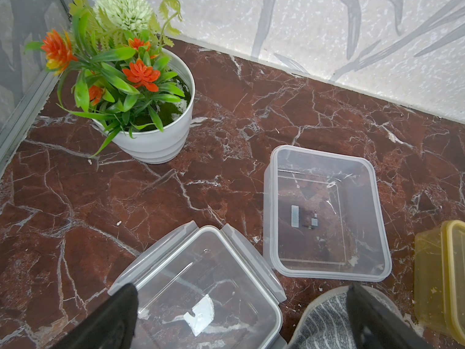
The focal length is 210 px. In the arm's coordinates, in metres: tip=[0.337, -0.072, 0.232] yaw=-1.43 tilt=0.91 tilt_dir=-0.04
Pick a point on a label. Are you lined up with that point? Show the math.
Label: at (295, 207)
Going straight down, the gripper lands at: (208, 282)
Error right in the picture ≈ 0.142 m
Error up in the picture ≈ 0.110 m
Picture right, in the arm's axes = (cos(yaw), sin(yaw)) = (cos(-1.43), sin(-1.43)) = (0.140, -0.990)
Picture up, in the arm's axes = (-sin(yaw), cos(yaw)) = (0.990, 0.140)
Move = error right × picture right + error up × picture up = 0.142 × (0.140, -0.990) + 0.110 × (0.990, 0.140) = (0.129, -0.125) m
New position = tip + move = (0.337, -0.072) + (0.129, -0.125) = (0.466, -0.197) m
Length of the move = √(0.129² + (-0.125)²) = 0.180 m
Lined up (within 0.02 m)? 0.180 ≥ 0.02, so no
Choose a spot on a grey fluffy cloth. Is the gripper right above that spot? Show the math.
Grey fluffy cloth: at (321, 343)
Going straight down, the gripper lands at: (208, 282)
Error right in the picture ≈ 0.140 m
Error up in the picture ≈ -0.063 m
Picture right, in the arm's axes = (cos(yaw), sin(yaw)) = (cos(-1.43), sin(-1.43)) = (0.140, -0.990)
Picture up, in the arm's axes = (-sin(yaw), cos(yaw)) = (0.990, 0.140)
Move = error right × picture right + error up × picture up = 0.140 × (0.140, -0.990) + (-0.063) × (0.990, 0.140) = (-0.043, -0.147) m
New position = tip + move = (0.337, -0.072) + (-0.043, -0.147) = (0.294, -0.219) m
Length of the move = √((-0.043)² + (-0.147)²) = 0.153 m
Lined up (within 0.02 m)? 0.153 ≥ 0.02, so no
